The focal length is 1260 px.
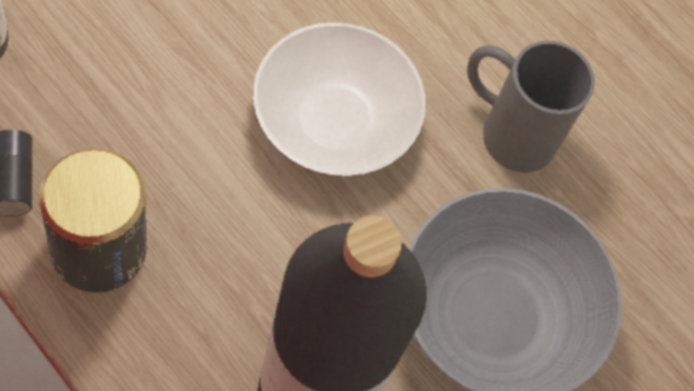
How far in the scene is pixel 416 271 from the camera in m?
0.758

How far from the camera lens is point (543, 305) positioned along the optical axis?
1023 millimetres

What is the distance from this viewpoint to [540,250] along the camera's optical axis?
1.028 metres

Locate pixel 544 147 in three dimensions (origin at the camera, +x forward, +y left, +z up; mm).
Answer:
(1034, -163, 40)

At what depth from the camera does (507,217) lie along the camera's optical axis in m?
1.021

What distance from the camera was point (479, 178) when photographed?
1.069 metres

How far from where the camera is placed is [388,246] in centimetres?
69.4

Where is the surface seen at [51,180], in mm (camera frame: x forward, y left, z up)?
(901, 209, 11)

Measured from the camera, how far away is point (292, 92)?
3.517 feet

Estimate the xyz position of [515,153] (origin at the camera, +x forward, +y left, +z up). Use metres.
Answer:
(1.050, -0.141, 0.035)

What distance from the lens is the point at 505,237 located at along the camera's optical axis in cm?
103.0

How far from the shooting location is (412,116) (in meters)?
1.051
